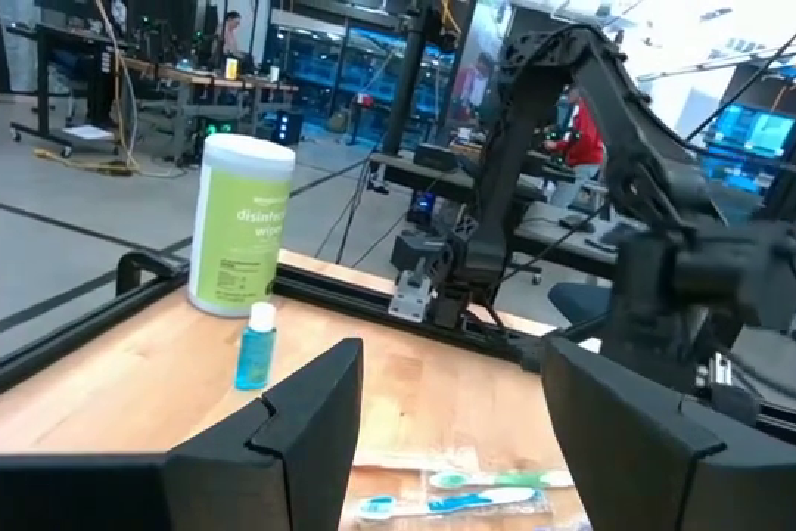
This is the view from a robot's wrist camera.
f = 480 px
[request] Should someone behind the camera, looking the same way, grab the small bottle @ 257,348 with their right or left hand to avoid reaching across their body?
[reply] left
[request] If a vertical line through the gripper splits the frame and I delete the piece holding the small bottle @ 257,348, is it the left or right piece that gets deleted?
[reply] left
